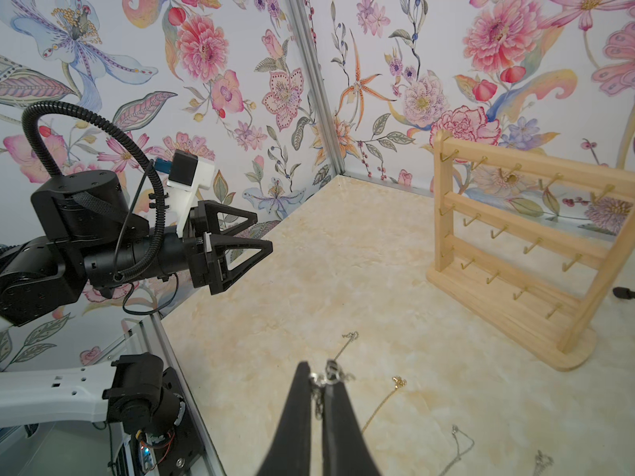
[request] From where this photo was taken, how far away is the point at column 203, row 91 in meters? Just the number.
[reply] 0.655
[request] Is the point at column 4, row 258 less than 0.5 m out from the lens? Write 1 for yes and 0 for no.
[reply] 1
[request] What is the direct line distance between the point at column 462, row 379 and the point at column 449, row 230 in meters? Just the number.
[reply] 0.228
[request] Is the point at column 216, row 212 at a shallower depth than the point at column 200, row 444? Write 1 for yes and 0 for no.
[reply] 1
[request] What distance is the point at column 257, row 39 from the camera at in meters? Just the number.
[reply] 0.698
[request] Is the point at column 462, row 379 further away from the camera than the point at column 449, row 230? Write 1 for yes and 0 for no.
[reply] 0
